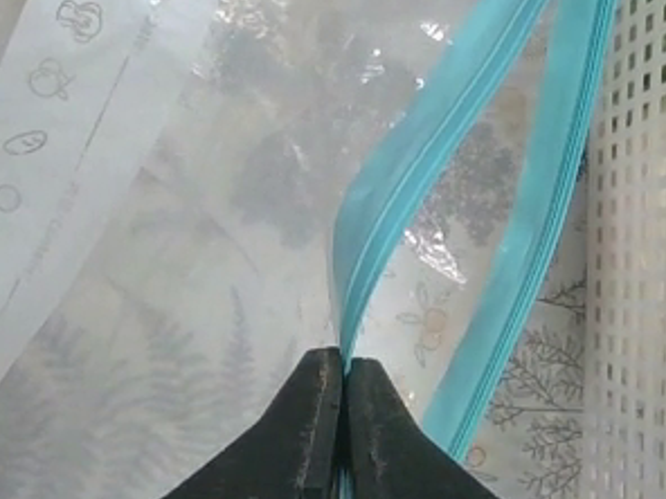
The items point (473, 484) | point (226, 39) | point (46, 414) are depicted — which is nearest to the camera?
point (473, 484)

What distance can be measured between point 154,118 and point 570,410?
0.206 m

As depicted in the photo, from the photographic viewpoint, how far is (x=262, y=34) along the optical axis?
0.324 metres

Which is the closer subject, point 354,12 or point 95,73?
point 95,73

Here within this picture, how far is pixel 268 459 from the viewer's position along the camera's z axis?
0.096 meters

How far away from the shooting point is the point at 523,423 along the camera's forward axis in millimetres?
359

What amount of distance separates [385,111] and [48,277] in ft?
0.454

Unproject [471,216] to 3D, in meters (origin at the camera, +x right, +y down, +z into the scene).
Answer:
(0.055, -0.013, 0.352)

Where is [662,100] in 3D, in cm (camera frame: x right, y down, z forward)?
(11.0, -5.0, 29.2)

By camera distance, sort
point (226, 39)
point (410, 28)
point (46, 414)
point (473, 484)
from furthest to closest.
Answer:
point (410, 28)
point (226, 39)
point (46, 414)
point (473, 484)

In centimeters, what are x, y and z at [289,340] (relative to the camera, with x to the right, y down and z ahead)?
(-1.6, 3.4, 32.5)

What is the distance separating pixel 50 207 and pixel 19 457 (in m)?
0.084

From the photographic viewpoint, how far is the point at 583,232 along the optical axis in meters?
0.369

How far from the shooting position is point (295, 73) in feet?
1.077

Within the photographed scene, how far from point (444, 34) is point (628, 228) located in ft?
0.344

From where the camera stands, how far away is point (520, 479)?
1.175ft

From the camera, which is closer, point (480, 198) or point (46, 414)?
point (46, 414)

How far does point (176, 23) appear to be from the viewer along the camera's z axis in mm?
313

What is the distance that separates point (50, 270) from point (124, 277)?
0.025m

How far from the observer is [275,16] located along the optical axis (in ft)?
1.069

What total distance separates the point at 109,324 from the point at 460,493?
0.769ft

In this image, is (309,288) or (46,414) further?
(309,288)

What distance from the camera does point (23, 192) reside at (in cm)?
29.4
